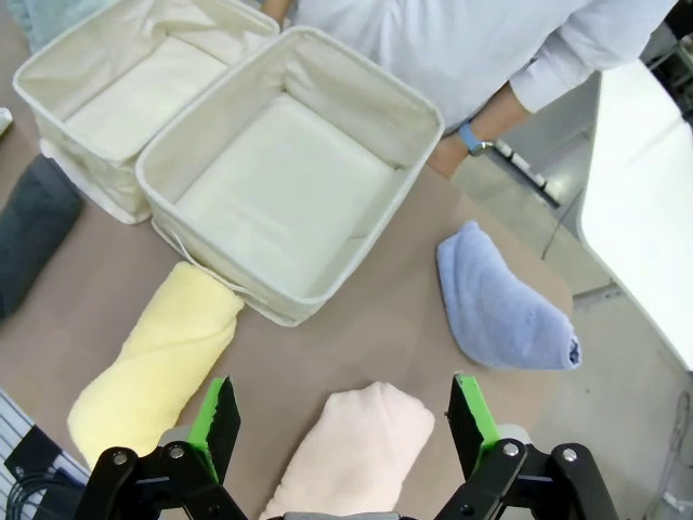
Prompt: How far back from the lens is the point at x=315, y=75 in centimeters?
Response: The photo places the point at x=315, y=75 at a depth of 46.5 cm.

Prompt: what is distance of the point at x=437, y=347 to the camera
(Unit: centimeters)
Response: In this image, the depth of the point at x=437, y=347 is roughly 49.6 cm.

Prompt: quick check: the point at x=339, y=477 or the point at x=184, y=49 closer to cam?
Response: Of the point at x=339, y=477 and the point at x=184, y=49, the lower depth value goes to the point at x=339, y=477.

Prompt: Estimate, in the real 3D scene, the distance from the point at x=652, y=99 to the point at x=452, y=491. (Unit: centimeters)
Response: Going straight from the point at x=652, y=99 to the point at x=452, y=491 covers 146.9 cm.

Prompt: The point at x=636, y=104 or the point at x=452, y=491, farther from camera?
Response: Comparing the point at x=636, y=104 with the point at x=452, y=491, the object at greater depth is the point at x=636, y=104.

Prompt: Say the depth of the point at x=652, y=99. (Unit: centimeters)
Response: The point at x=652, y=99 has a depth from the camera of 103.5 cm.

Prompt: How long would a straight line from the point at x=636, y=104 to the point at x=184, y=49 be in centimeters?
Response: Measured point to point, the point at x=636, y=104 and the point at x=184, y=49 are 128.5 cm apart.

